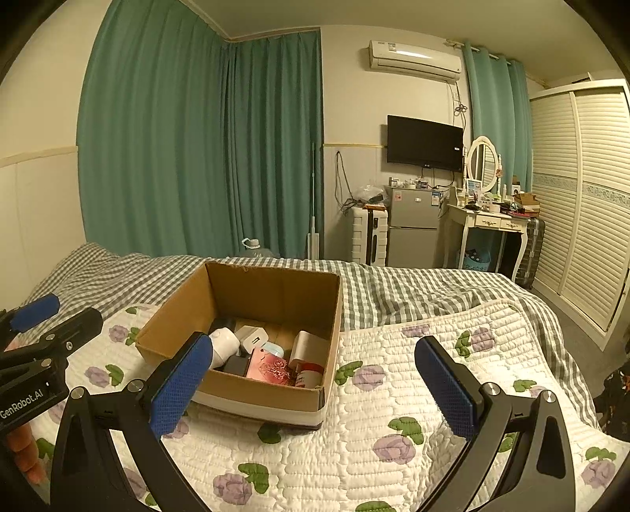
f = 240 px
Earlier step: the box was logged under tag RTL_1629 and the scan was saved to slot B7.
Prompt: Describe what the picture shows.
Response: A gripper's jaws with blue pads are held over a bed with a floral quilt and an open cardboard box of small items, with curtains, a TV, a fridge and a wardrobe in the room behind.

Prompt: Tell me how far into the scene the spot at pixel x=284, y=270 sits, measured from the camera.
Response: About 13.9 inches

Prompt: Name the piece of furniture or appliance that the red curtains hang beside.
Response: The curtains are green, not red; a wall-mounted TV and air conditioner are near them.

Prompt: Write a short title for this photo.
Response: Open cardboard box on a bed

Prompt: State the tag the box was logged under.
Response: RTL_1629

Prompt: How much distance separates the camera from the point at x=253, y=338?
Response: About 12.6 inches

